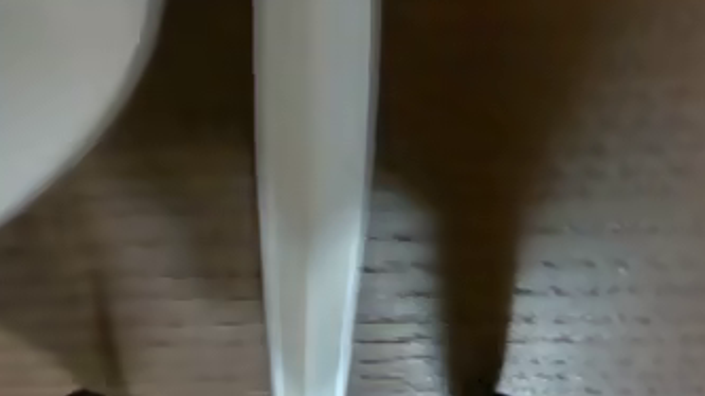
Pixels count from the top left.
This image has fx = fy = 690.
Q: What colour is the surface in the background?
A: The surface is brownish.
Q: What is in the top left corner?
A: It is part of a smooth, pale object with a curved edge.
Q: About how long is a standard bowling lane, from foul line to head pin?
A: About 60 feet
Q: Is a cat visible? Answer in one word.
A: No
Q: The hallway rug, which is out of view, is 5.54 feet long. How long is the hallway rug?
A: The hallway rug is 5.54 feet long.
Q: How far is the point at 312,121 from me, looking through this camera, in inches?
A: About 2.8 in.
